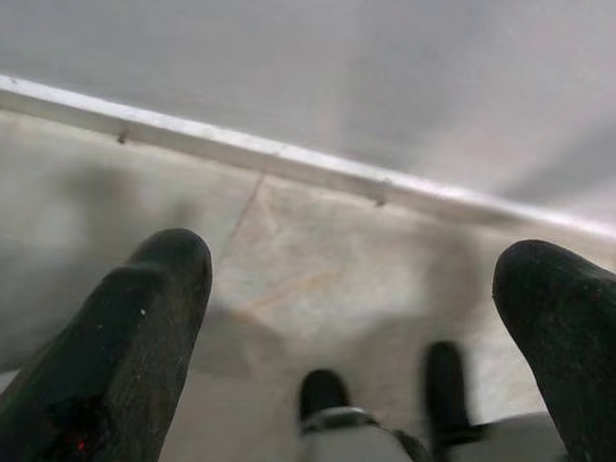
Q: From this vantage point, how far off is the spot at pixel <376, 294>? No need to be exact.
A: 679mm
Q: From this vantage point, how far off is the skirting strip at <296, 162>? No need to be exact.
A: 599mm
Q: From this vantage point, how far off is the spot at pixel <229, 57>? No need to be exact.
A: 408mm
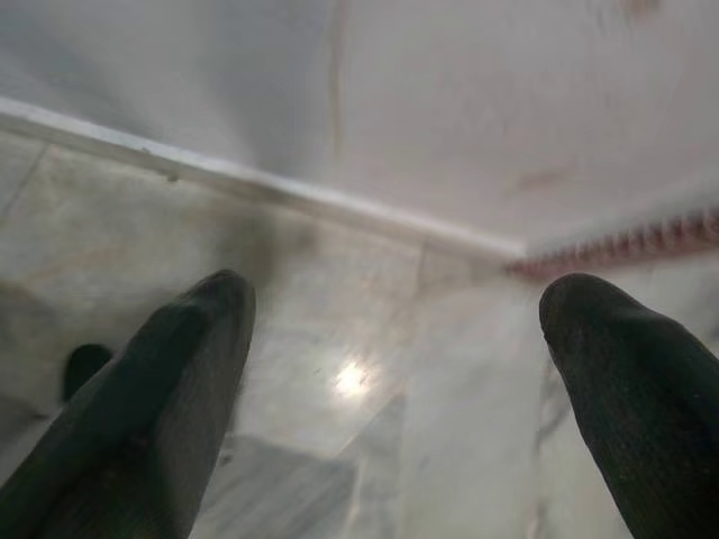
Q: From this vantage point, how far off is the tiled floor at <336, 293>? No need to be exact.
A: 678mm
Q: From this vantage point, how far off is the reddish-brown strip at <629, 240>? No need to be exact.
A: 442mm
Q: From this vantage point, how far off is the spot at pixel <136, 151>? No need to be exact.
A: 589mm
